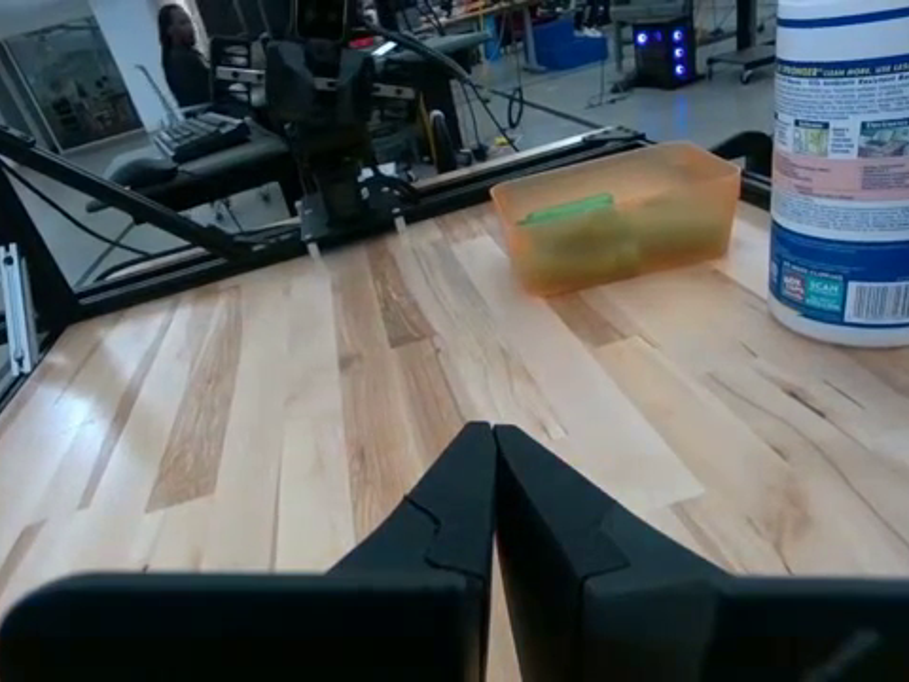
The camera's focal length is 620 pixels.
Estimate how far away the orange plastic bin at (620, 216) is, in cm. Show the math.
Physical span ≈ 18.0 cm
Opposite edges: (509, 242), (739, 188)
Span in the image = √((739 - 509)² + (242 - 188)²) = 236 px
Distance = focal length × physical span / span in the image = 620 × 18.0 / 236 = 47.3 cm
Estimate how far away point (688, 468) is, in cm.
31.6
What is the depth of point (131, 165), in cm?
105.8
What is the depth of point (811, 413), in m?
0.33
